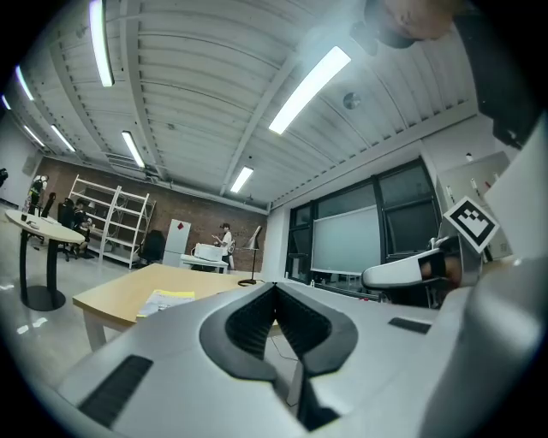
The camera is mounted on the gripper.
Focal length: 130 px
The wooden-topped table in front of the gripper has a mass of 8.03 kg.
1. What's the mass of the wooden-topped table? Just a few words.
8.03 kg
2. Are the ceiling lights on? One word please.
Yes
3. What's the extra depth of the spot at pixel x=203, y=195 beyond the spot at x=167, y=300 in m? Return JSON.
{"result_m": 3.37}
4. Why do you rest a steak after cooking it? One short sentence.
Resting lets the juices redistribute so the meat stays moist when cut.
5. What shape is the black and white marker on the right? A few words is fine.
Square, tilted like a diamond
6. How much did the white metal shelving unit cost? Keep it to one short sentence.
I can't tell its price from the photo.
